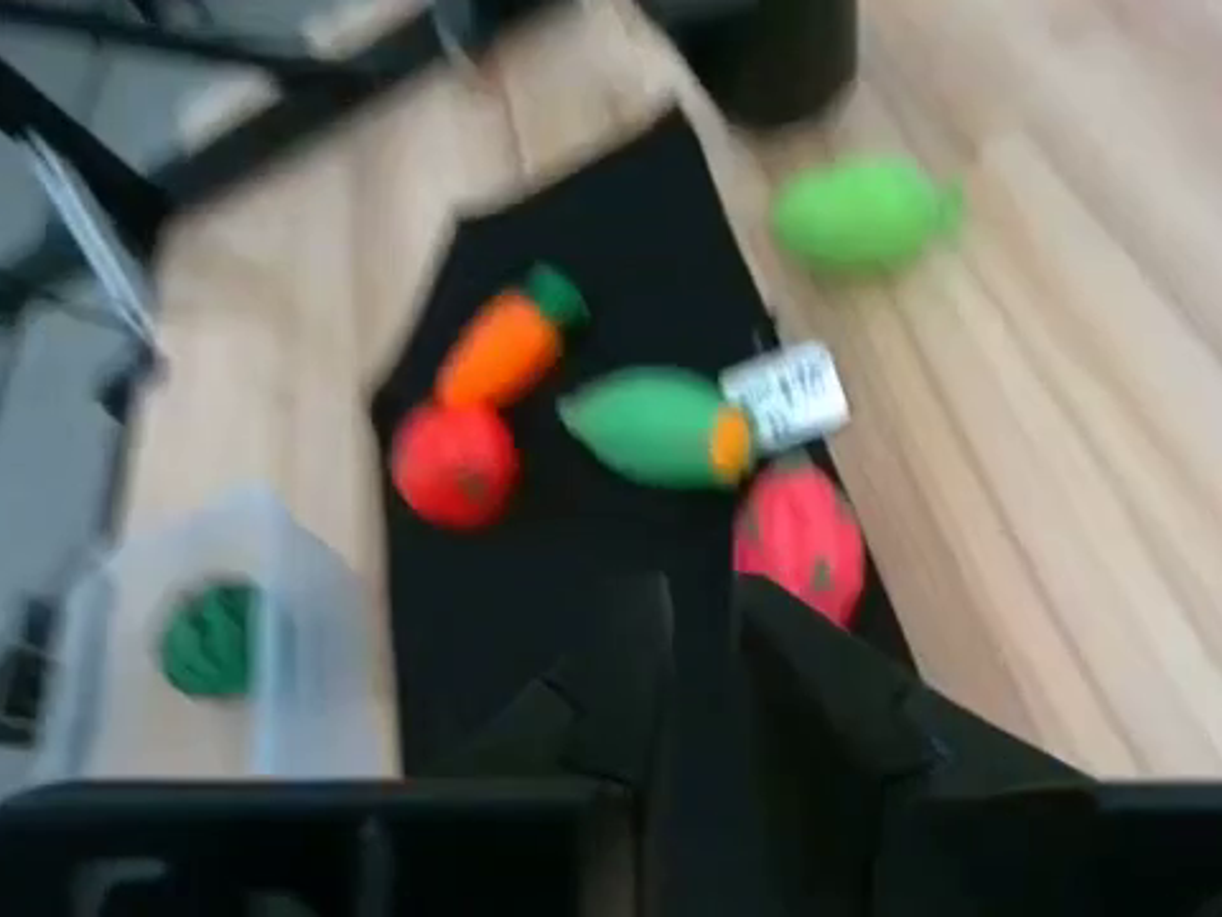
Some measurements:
In a pixel editor, which arrow, left or right, would you hold to drag a marker placed on the lime-green fruit near 859,212 over to the carrot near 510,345? -> left
In a horizontally flipped copy of this photo, is the lime-green fruit near 859,212 to the right or left of the red fruit near 451,459? -> left
Reading across the image the way English is read, which one comes earlier, the white tag near 785,390 or the red fruit near 451,459? -> the red fruit
If I poke the right side of the carrot, as seen in the image, does it move closer to the white tag near 785,390? -> no
Picture a shutter sliding up over the image from the bottom. Which gets covered first: the red fruit near 451,459 or the lime-green fruit near 859,212? -> the red fruit
